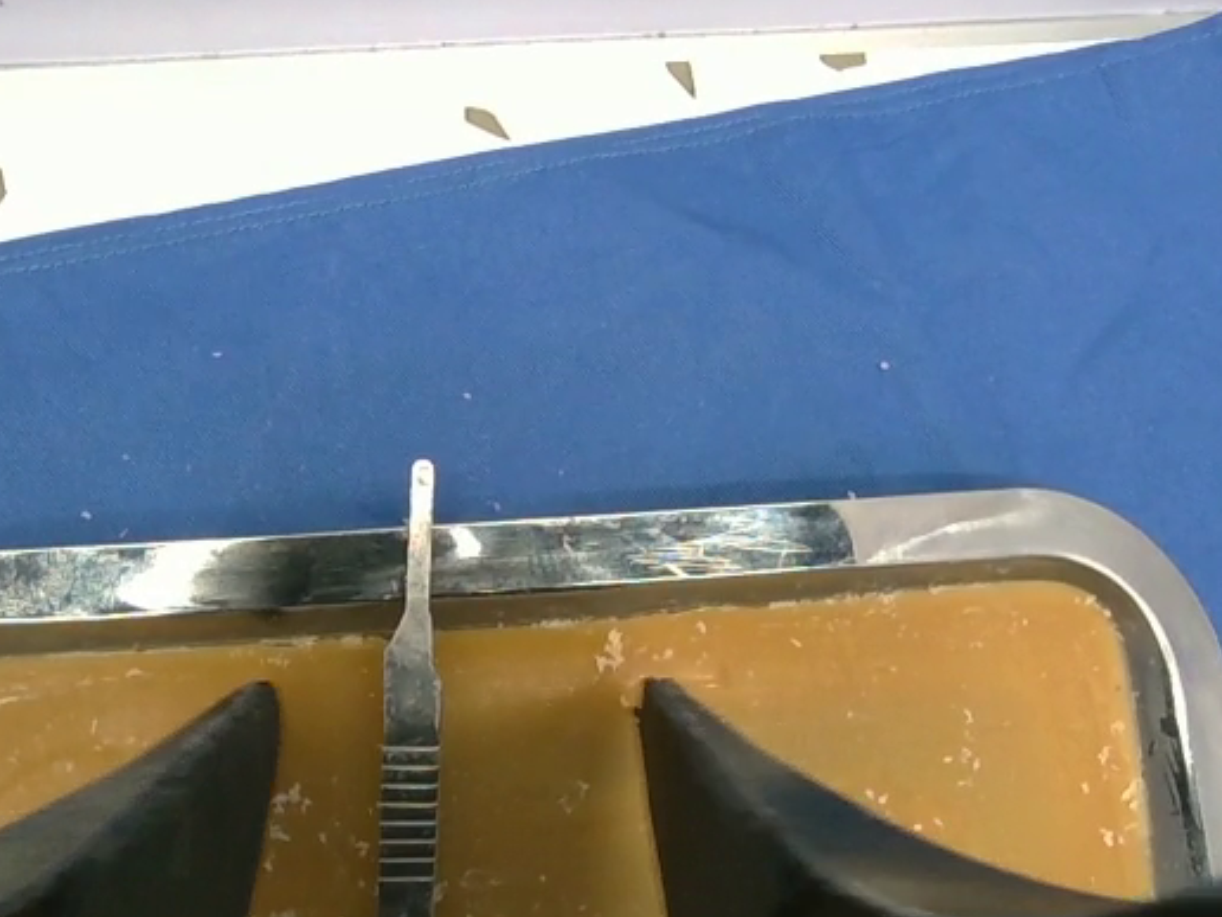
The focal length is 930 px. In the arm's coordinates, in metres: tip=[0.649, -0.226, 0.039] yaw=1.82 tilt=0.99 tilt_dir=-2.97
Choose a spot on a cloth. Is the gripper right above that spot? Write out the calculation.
Cloth: at (979, 276)
Spot straight below the gripper: (458, 694)
Error right in the image ≈ 0.105 m
Error up in the image ≈ 0.083 m
Image right, in the arm's axes = (cos(yaw), sin(yaw)) = (cos(1.82), sin(1.82)) = (-0.247, 0.969)
Image up, in the arm's axes = (-sin(yaw), cos(yaw)) = (-0.969, -0.247)
Move = error right * image right + error up * image up = 0.105 * (-0.247, 0.969) + 0.083 * (-0.969, -0.247) = (-0.106, 0.081) m
Goal = tip + move = (0.649, -0.226) + (-0.106, 0.081) = (0.543, -0.145) m
Length of the move = sqrt((-0.106)^2 + 0.081^2) = 0.133 m
Lined up (within 0.02 m)? 0.133 >= 0.02, so no
